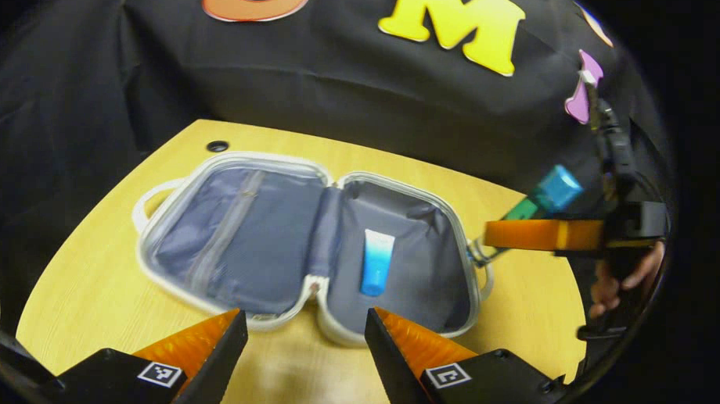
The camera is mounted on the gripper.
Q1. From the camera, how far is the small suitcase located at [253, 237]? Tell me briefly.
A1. Its depth is about 27 cm.

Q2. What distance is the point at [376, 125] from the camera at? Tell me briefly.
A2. It's 55 cm away.

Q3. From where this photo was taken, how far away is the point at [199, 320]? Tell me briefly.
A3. That's 19 cm.

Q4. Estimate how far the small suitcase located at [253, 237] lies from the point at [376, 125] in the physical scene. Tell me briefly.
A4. That's roughly 42 cm.

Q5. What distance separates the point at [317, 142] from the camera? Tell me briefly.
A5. The camera is 56 cm from the point at [317, 142].

